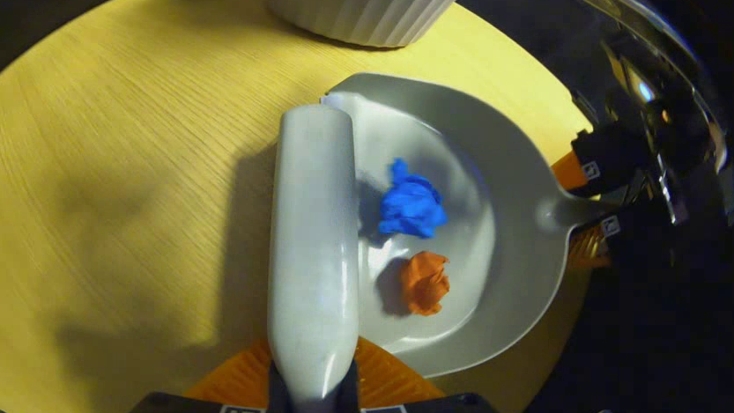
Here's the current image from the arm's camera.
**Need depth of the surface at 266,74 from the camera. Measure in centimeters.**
~17.0 cm

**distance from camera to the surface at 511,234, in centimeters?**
~18.5 cm

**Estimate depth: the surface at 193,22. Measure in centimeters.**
~15.8 cm

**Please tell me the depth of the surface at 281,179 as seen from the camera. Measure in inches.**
~4.6 in

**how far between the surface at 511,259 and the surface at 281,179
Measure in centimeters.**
~16.3 cm

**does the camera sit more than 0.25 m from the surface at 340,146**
nope

